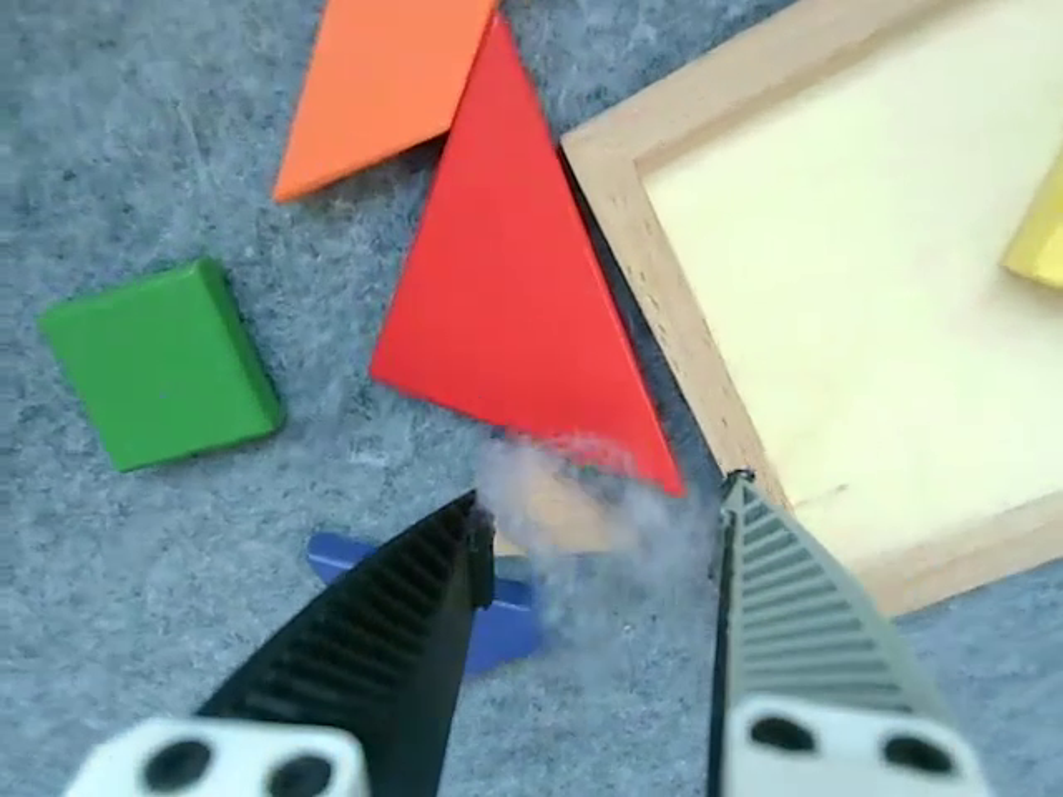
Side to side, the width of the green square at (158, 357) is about 0.035 m.
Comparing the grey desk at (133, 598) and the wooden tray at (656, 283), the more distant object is the grey desk.
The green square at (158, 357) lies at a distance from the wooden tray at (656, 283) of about 0.095 m.
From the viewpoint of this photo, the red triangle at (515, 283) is 0.136 m away.
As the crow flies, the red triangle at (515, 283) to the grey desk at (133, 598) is 0.119 m.
